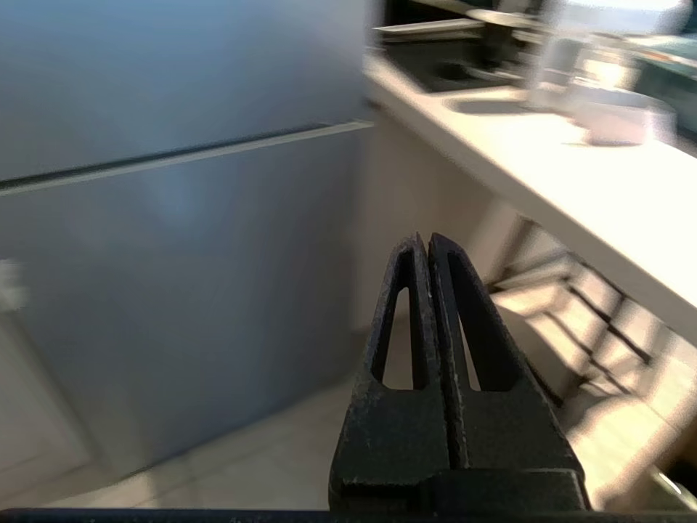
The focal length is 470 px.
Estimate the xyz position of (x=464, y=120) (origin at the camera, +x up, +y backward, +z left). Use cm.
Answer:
(23.1, -75.9, -18.9)

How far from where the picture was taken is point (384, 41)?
1.000 metres

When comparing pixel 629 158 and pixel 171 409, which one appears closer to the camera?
pixel 629 158

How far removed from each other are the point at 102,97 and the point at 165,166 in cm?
12.8

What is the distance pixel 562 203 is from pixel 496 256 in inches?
38.01

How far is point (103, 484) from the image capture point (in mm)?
1175

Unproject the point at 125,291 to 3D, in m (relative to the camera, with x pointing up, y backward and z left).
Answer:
(-0.051, -0.838, 0.378)

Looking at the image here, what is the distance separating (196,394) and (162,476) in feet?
0.875

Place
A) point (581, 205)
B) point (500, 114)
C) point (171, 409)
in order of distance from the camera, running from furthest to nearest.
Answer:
point (171, 409) > point (500, 114) > point (581, 205)

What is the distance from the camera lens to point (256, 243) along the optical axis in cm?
90.6

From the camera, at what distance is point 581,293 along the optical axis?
5.062ft

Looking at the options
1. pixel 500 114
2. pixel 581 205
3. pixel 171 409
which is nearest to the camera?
pixel 581 205

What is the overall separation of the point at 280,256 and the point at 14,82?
49.4 centimetres

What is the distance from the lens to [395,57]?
3.085ft

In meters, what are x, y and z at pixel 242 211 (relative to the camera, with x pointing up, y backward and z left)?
(0.088, -0.849, 0.184)

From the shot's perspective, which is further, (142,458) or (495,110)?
(142,458)

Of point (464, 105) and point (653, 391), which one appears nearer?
point (464, 105)

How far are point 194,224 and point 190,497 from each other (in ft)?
2.352

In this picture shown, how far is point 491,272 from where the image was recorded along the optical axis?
61.24 inches

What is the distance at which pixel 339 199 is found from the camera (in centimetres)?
93.3

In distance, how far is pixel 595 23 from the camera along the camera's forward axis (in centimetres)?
69.4

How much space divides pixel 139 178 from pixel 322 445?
2.756 ft

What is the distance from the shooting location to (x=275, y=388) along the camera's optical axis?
1242 millimetres
